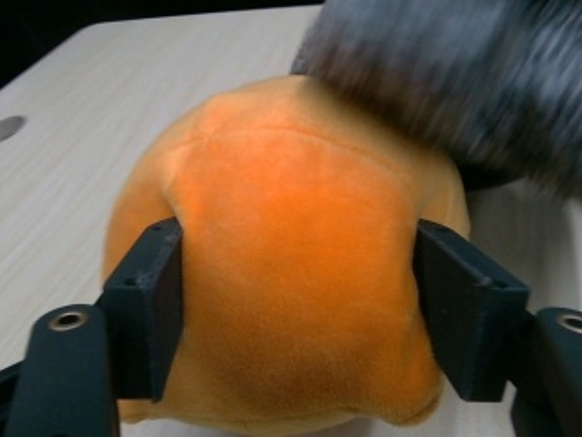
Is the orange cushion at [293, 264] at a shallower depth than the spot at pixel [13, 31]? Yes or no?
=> yes
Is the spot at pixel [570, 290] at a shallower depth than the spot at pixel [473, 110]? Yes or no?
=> no
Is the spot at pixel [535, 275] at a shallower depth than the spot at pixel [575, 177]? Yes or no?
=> no
